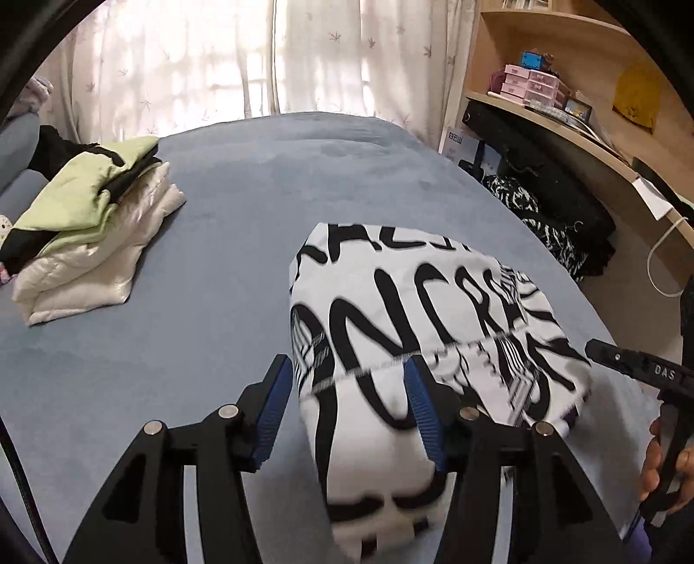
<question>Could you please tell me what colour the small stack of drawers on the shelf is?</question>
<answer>Pink</answer>
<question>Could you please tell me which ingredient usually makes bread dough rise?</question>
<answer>Yeast</answer>
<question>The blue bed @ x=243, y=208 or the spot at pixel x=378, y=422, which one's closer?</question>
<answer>The spot at pixel x=378, y=422.</answer>
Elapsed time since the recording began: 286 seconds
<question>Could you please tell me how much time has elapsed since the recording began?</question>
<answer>286 seconds have elapsed since the recording began.</answer>
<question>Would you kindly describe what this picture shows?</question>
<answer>A pair of black gripper jaws is positioned over a white cloth with black lettering on a bed, with folded clothes to the left, a curtained window behind, and shelves to the right.</answer>
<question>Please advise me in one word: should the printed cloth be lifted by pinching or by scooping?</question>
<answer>Pinching</answer>
